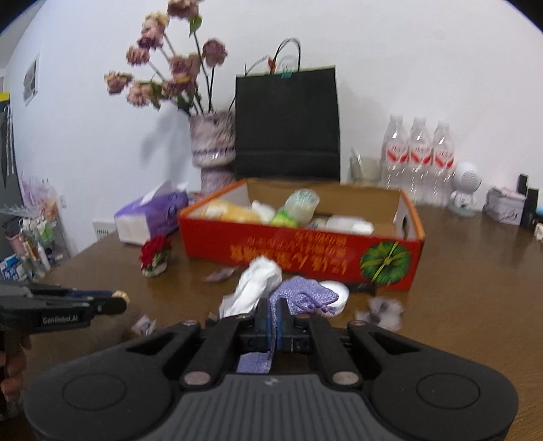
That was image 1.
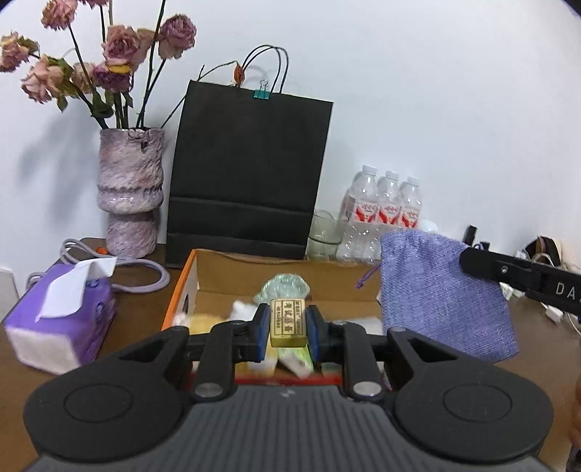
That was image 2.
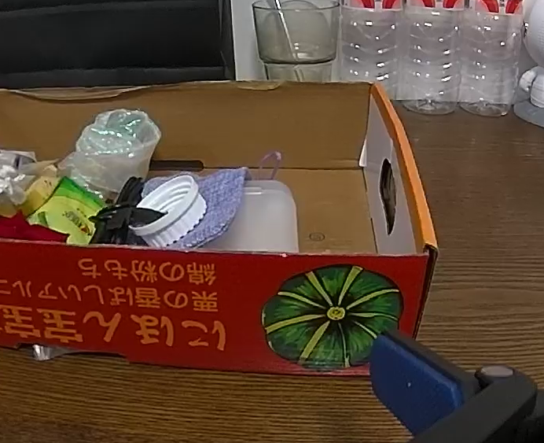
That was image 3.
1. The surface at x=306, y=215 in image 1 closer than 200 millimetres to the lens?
no
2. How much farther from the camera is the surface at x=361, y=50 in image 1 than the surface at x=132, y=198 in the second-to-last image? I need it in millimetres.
72 millimetres
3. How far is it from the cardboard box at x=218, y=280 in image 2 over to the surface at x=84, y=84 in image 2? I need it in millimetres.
402 millimetres
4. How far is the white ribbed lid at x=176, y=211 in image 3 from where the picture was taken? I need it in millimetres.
289 millimetres
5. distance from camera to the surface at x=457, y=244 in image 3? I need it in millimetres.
358 millimetres
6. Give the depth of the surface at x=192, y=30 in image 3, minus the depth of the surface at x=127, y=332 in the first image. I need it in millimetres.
248 millimetres
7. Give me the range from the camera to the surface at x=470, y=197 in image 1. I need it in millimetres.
485 millimetres
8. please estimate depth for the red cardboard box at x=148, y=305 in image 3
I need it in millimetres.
242 millimetres
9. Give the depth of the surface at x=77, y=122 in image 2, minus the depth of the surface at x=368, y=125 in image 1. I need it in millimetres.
-146 millimetres
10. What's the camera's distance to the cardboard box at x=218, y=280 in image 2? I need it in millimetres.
395 millimetres
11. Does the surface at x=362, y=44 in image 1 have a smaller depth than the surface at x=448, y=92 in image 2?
yes
